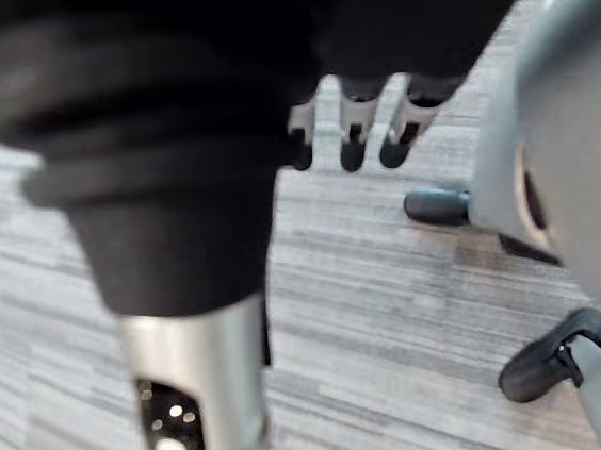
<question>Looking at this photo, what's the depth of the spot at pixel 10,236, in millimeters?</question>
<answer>1005</answer>
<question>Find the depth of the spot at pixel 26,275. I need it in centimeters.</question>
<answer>96.9</answer>
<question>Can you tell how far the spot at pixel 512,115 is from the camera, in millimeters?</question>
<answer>159</answer>
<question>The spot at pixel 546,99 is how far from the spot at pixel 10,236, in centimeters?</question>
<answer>134.6</answer>
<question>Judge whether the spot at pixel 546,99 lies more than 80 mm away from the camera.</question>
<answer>yes</answer>
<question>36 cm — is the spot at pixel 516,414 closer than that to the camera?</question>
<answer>no</answer>
